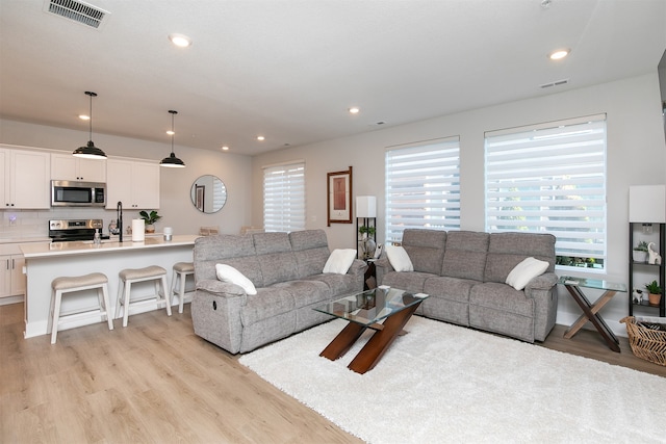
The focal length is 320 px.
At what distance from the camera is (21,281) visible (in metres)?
4.68

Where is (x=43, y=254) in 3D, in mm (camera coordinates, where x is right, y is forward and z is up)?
(-2831, 3156, -315)

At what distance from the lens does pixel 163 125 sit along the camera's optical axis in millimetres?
5160

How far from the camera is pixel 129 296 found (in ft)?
12.8

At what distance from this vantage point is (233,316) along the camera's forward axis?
292 cm

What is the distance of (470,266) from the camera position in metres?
4.06

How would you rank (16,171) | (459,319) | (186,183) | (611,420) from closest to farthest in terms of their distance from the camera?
(611,420), (459,319), (16,171), (186,183)

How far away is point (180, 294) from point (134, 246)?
35.2 inches

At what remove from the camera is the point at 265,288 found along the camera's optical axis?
3.54 metres

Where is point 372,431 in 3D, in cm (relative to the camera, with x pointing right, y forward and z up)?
(23, 193, -125)

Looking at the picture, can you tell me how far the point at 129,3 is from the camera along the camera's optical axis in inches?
85.0

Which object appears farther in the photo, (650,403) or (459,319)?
(459,319)

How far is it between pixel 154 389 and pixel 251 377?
2.29 feet

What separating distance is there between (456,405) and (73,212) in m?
6.33

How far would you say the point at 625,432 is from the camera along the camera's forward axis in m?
1.91

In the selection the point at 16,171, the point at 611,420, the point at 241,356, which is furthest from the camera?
the point at 16,171

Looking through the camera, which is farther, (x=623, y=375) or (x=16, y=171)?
(x=16, y=171)

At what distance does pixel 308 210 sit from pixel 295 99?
3.03 m

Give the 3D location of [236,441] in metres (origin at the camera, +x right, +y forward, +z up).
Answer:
(-0.56, 1.88, -1.27)

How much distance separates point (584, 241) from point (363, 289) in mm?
2731

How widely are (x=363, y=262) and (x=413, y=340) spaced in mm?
1425

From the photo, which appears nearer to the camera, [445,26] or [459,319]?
[445,26]

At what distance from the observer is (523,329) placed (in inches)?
126
